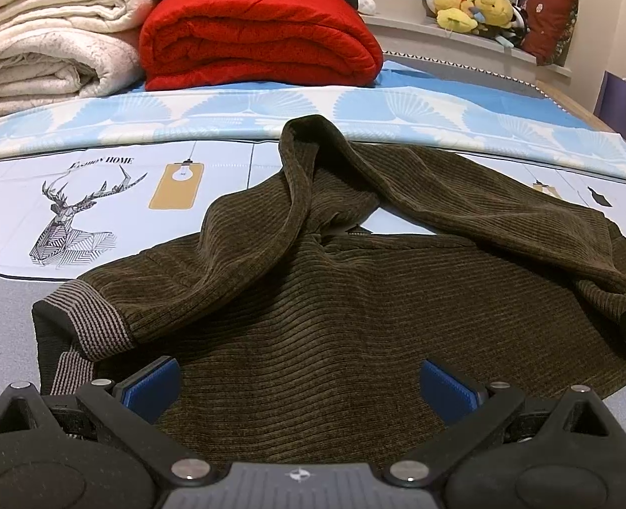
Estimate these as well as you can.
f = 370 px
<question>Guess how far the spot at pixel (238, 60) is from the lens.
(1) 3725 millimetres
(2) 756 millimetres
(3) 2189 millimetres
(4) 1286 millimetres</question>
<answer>2</answer>
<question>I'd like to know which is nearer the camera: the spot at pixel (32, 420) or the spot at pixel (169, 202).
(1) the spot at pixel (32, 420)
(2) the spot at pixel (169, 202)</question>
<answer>1</answer>
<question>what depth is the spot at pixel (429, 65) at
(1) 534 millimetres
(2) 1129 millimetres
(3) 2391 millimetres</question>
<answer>2</answer>
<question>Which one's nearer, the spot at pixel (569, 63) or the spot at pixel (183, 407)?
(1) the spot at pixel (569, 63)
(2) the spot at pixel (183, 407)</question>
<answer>2</answer>
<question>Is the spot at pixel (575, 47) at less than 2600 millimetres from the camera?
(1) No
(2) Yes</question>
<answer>2</answer>
